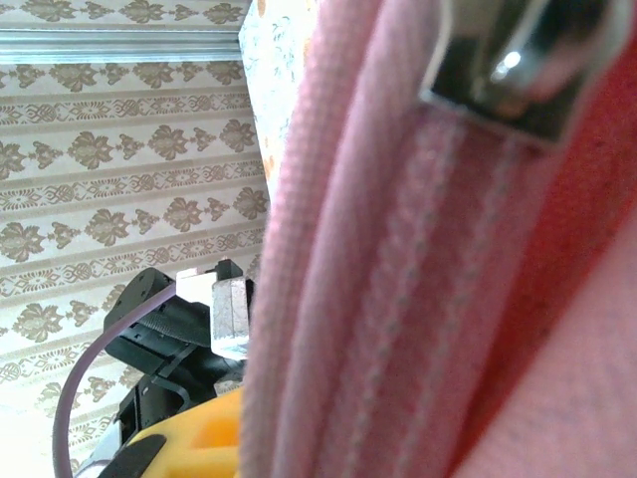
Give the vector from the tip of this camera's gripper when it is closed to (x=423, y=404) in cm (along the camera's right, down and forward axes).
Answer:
(1.3, -1.3, -4.1)

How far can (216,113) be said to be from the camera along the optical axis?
0.786 meters

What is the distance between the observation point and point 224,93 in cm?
79.3

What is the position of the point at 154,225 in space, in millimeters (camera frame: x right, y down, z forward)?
(-317, -25, 736)

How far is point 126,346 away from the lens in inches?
11.39

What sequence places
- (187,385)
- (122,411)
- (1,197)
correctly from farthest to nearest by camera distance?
(1,197), (122,411), (187,385)

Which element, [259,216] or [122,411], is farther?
[259,216]

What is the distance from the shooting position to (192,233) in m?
0.764

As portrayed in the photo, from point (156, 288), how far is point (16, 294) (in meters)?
0.530

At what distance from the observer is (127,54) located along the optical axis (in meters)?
0.709

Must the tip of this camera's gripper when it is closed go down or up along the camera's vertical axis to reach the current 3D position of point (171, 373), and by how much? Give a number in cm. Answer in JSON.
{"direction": "down", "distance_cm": 7.4}

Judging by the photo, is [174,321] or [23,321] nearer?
[174,321]

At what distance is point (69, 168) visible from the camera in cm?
68.0

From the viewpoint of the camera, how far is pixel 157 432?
0.210 feet

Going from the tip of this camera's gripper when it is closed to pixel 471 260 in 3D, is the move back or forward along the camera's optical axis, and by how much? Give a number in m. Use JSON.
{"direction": "back", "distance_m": 0.043}

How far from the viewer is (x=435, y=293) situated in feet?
0.169

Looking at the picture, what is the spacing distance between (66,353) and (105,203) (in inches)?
10.67

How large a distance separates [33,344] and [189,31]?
2.047 ft

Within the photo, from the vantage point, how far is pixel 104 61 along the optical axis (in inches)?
27.62

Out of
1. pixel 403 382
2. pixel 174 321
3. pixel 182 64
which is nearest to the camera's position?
pixel 403 382

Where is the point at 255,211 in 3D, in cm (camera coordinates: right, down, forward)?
(-13.9, -5.7, 81.6)

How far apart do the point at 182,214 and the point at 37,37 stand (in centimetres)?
37.0

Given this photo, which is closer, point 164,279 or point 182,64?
point 164,279

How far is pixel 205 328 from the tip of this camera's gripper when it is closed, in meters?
0.225

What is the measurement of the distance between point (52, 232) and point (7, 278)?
0.326 ft

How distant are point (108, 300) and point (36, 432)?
24.4cm

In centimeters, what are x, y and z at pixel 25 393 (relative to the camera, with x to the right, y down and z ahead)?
(-50.0, 26.2, 64.9)
